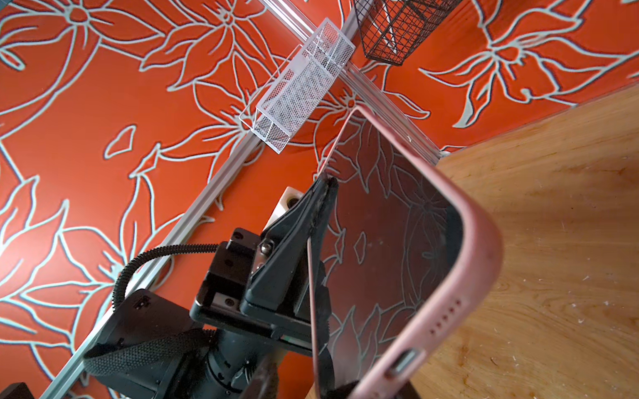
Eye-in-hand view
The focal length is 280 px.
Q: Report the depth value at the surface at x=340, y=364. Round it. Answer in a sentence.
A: Along the camera's viewing axis, the surface at x=340, y=364 is 8 cm out.
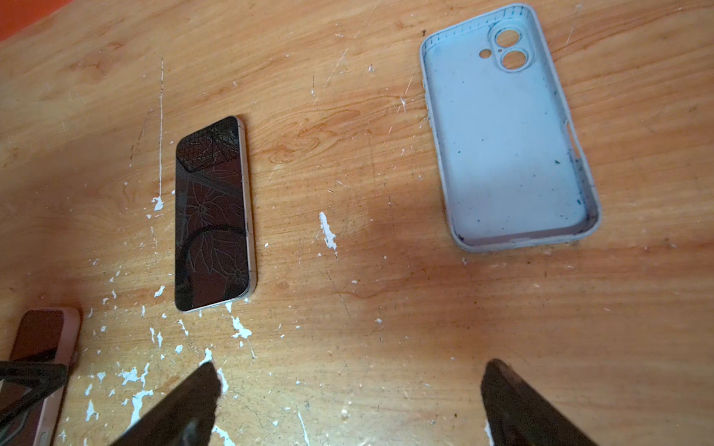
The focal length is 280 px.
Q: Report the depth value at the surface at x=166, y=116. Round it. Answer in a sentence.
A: Along the camera's viewing axis, the surface at x=166, y=116 is 28 cm out.
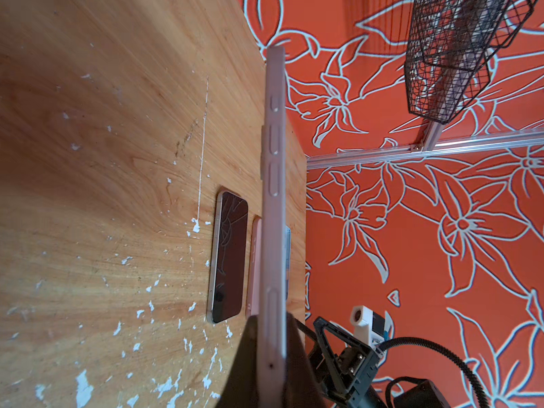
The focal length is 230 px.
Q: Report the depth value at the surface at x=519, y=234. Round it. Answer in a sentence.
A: Along the camera's viewing axis, the surface at x=519, y=234 is 64 cm out.
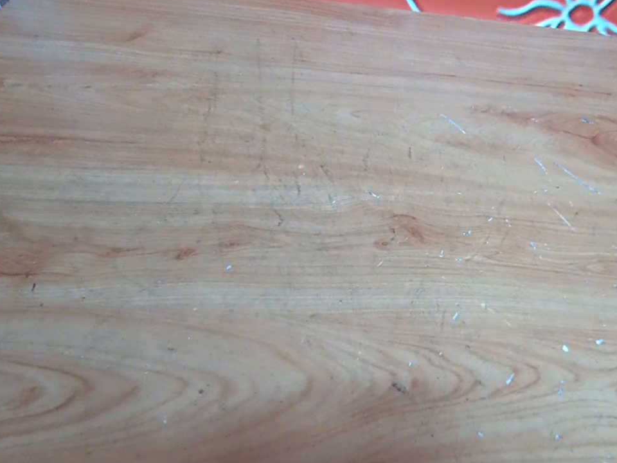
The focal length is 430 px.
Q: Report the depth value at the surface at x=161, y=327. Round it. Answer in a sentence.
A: Along the camera's viewing axis, the surface at x=161, y=327 is 20 cm out.
